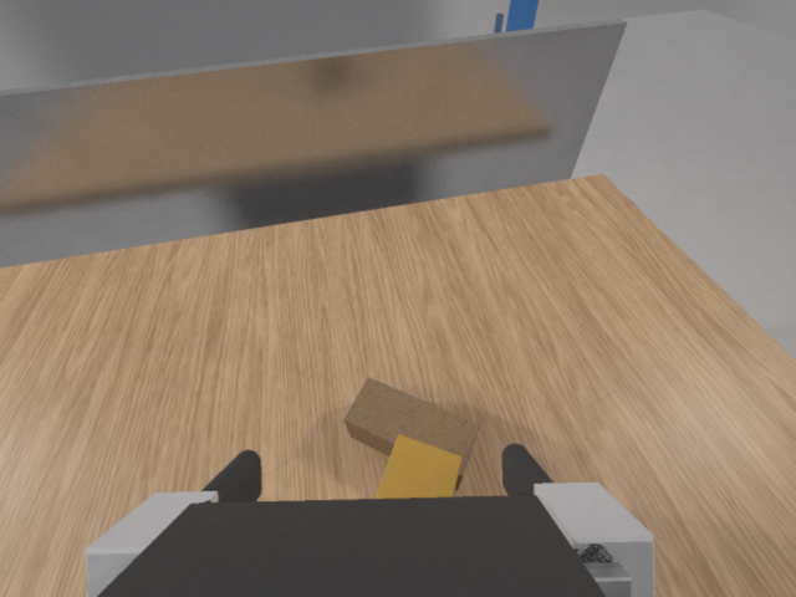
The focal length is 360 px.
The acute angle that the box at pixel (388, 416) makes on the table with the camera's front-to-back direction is 61°.
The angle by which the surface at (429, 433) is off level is 0°.
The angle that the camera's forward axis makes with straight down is 39°.
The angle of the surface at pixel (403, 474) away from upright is 90°.
